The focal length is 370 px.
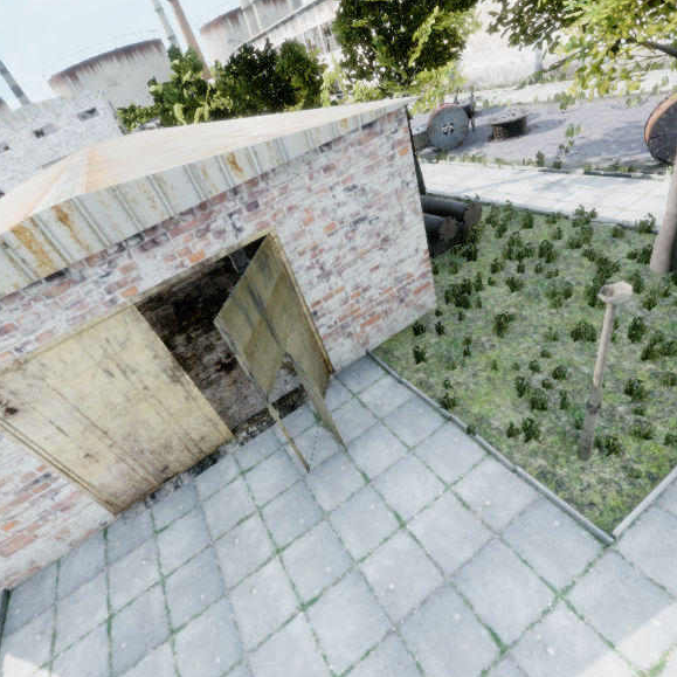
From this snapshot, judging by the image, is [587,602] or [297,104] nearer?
[587,602]

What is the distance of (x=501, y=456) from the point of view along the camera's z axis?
6.46m

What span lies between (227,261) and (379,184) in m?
11.3

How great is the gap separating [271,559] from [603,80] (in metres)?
10.6

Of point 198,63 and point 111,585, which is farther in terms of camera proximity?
point 198,63

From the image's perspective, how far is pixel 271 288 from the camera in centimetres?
689

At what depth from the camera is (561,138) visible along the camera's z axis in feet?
55.7

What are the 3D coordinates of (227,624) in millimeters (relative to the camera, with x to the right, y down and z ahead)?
(-1745, 4498, 5790)

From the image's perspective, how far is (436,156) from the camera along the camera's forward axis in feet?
67.2

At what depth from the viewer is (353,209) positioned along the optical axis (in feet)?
25.7

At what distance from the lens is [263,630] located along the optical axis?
5591 mm

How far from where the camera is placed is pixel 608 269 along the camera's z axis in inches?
364

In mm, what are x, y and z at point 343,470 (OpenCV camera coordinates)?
(89, 2593, 7305)

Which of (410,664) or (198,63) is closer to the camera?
(410,664)

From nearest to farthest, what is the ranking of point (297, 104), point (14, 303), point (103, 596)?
point (14, 303) < point (103, 596) < point (297, 104)

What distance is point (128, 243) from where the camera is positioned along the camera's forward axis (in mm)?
5990

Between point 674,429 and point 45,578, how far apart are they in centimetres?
1189

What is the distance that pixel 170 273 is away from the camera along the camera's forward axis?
256 inches

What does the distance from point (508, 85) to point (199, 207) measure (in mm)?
30299

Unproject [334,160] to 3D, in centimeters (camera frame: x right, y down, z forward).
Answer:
(-7, -339, 719)

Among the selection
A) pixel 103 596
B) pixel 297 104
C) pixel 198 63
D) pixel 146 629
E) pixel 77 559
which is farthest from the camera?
pixel 198 63

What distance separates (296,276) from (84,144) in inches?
2625

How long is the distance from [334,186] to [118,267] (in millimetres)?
4187
